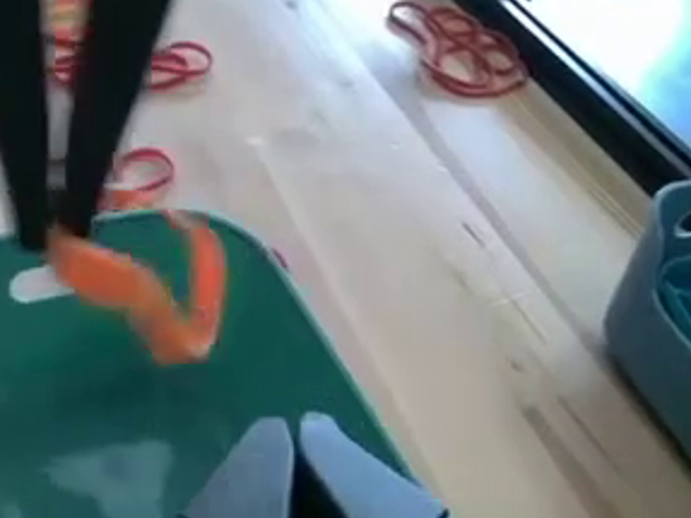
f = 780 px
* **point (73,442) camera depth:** 22.4 cm
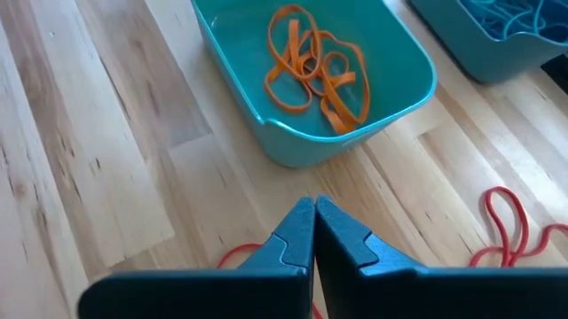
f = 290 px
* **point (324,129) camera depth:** 19.6 cm
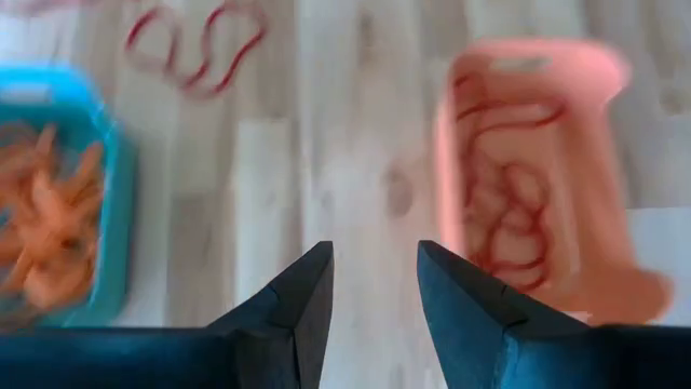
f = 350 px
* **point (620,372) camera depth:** 3.8 cm
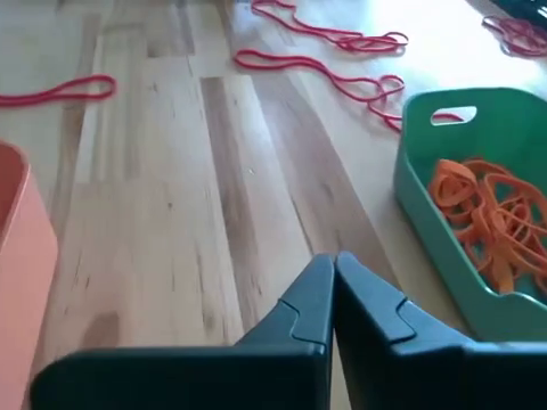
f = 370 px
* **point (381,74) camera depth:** 34.4 cm
